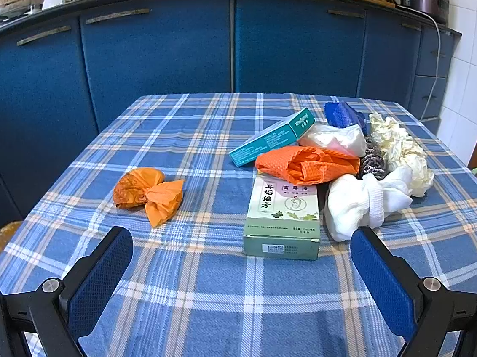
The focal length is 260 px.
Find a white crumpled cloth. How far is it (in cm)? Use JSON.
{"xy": [364, 203], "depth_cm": 19.4}
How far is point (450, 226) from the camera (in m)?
0.192
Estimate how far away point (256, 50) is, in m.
0.663
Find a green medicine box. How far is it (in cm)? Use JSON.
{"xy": [282, 222], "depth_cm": 18.7}
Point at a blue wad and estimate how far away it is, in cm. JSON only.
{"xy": [343, 115], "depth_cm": 28.9}
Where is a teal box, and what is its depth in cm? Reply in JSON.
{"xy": [271, 136], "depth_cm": 25.2}
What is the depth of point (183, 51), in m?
0.599
